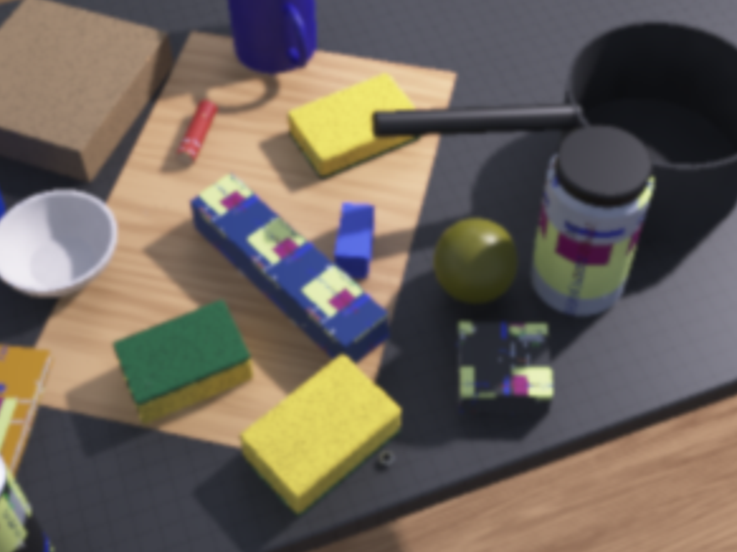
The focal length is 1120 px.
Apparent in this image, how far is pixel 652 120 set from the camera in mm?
1010

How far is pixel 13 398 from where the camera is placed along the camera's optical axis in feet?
2.76

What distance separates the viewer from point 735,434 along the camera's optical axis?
5.896 ft

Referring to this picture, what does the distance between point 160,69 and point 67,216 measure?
185 mm

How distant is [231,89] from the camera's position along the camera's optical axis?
3.417 ft

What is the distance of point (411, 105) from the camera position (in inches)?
38.91

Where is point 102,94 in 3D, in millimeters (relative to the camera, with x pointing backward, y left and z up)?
(-982, 235, 161)

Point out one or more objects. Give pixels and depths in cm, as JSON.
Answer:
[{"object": "jar", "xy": [591, 219], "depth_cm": 78.8}, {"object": "sponge", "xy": [345, 127], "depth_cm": 97.3}]

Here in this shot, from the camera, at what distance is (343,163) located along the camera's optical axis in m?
0.97

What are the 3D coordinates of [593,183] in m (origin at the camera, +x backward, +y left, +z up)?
(-0.777, -0.158, 0.065)

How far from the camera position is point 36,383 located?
2.783 ft

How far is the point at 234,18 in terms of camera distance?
1018mm
